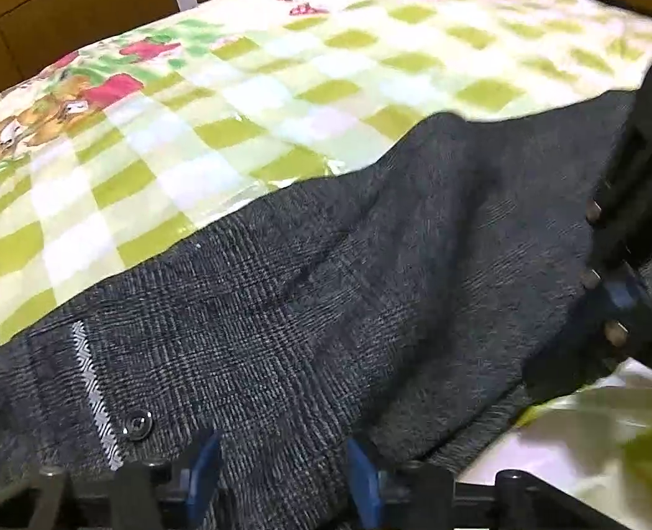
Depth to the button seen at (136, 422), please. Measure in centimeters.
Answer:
About 18.3 centimeters
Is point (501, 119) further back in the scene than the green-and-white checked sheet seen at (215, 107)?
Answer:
No
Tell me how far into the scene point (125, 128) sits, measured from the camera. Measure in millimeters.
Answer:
About 449 millimeters
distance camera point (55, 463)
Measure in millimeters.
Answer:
About 167 millimeters
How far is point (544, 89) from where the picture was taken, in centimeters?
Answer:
About 39.4 centimeters
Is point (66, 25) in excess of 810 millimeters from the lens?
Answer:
Yes
